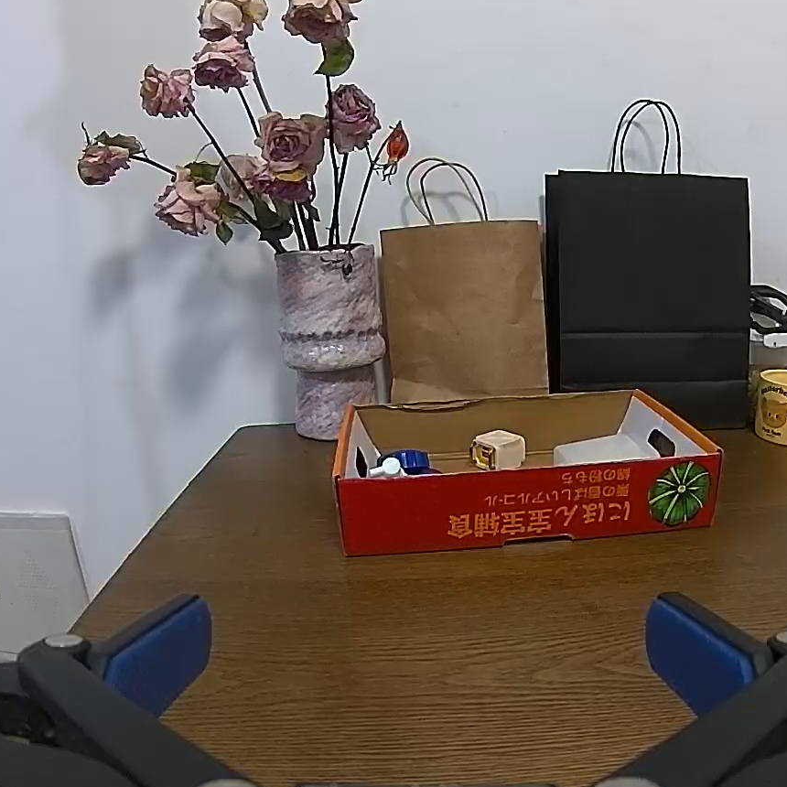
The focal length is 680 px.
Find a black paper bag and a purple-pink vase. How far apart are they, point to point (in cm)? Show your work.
Black paper bag: at (644, 255), depth ~ 78.3 cm
Purple-pink vase: at (324, 288), depth ~ 78.6 cm
Offset in the image plane ~ 38.7 cm
Depth offset = 78.6 - 78.3 = 0.3 cm
Straight-line distance = sqrt(offset in the image plane**2 + depth offset**2) = sqrt(38.7**2 + 0.3**2) = 38.7 cm
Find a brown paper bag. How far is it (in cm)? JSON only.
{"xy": [461, 288], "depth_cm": 84.7}
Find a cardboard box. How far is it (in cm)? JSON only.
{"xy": [461, 507], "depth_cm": 54.2}
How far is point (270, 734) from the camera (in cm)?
34.9
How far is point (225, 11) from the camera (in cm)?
60.2
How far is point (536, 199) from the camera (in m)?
0.869
